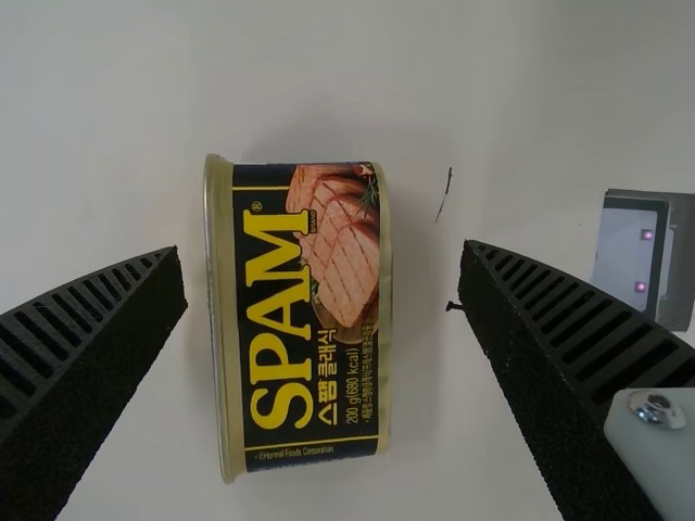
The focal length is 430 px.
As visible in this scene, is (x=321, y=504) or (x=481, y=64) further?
(x=321, y=504)

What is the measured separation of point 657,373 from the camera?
0.07m

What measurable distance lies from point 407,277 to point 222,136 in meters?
0.09

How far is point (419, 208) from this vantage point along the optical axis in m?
0.17

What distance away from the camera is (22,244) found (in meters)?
0.16

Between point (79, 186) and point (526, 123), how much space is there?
17.4 cm

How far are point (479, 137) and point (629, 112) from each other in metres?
0.07

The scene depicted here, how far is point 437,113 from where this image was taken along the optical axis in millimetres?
167

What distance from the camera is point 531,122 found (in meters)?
0.17

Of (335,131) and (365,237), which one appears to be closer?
(365,237)

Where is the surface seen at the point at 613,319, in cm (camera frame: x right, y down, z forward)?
(5.0, 1.1, 8.0)

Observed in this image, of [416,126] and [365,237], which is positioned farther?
[416,126]

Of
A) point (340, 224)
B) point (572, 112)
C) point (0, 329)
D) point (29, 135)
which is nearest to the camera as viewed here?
point (0, 329)

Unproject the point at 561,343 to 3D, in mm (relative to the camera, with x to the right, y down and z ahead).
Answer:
(41, 16, 81)

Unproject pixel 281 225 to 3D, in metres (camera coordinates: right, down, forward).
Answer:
(-0.018, -0.009, 0.116)

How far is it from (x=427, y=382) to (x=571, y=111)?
0.13 m

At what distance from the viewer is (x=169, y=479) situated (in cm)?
17.9

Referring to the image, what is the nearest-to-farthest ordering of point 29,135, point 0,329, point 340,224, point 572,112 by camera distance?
1. point 0,329
2. point 340,224
3. point 29,135
4. point 572,112

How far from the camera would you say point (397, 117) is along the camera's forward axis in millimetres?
165

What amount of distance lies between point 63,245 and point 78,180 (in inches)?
1.00

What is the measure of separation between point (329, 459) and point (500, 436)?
98 millimetres

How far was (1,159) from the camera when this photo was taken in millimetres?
153

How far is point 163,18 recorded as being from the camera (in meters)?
0.15
